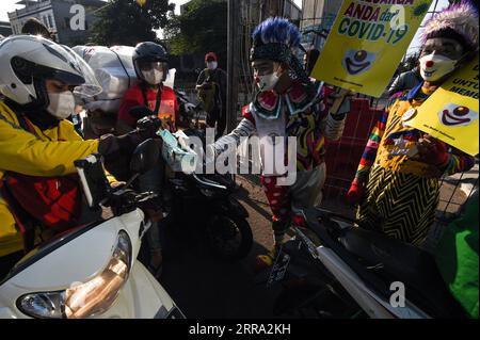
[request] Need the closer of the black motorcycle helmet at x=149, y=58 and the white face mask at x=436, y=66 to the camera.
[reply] The closer one is the white face mask.
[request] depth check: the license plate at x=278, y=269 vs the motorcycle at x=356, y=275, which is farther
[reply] I think the license plate.
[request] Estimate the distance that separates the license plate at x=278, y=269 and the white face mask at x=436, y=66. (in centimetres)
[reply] Somewhere around 138.9 centimetres.
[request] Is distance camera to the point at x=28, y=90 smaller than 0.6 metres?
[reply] No
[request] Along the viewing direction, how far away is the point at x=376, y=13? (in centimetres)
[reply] It's roughly 162.8 centimetres from the lens.
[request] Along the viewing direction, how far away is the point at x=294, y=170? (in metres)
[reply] Close to 2.320 metres.
